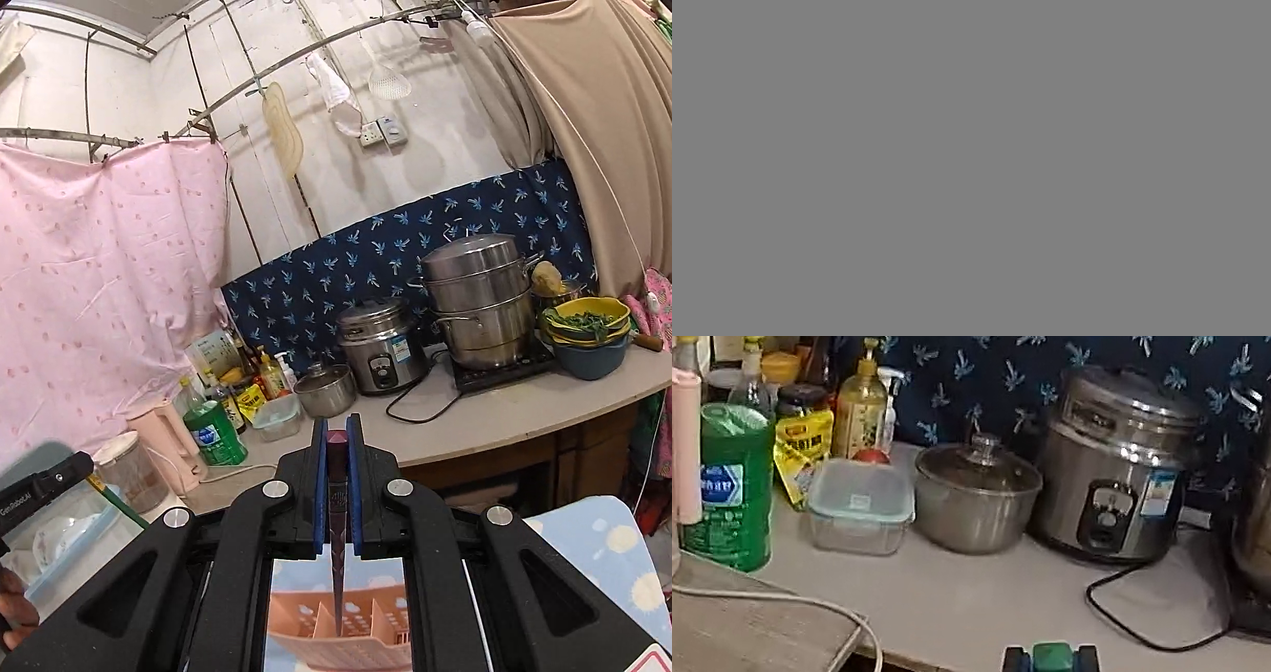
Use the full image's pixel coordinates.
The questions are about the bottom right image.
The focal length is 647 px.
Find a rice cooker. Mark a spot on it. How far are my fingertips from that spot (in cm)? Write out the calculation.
Where the fingertips would meet: at (1049, 665), depth: about 13.1 cm
Rice cooker: at (1118, 478), depth: about 90.7 cm
Forward = object depth - fingertip depth = 90.7 - 13.1 = 77.6 cm
Right of the fingertips: about 9.5 cm
Down from the fingertips: about -6.1 cm
Straight-line distance = sqrt(forward^2 + right^2 + down^2) = sqrt(77.6^2 + 9.5^2 + (-6.1)^2) = 78.4 cm
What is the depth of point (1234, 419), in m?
1.141
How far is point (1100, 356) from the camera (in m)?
1.133
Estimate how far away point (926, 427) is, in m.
1.256
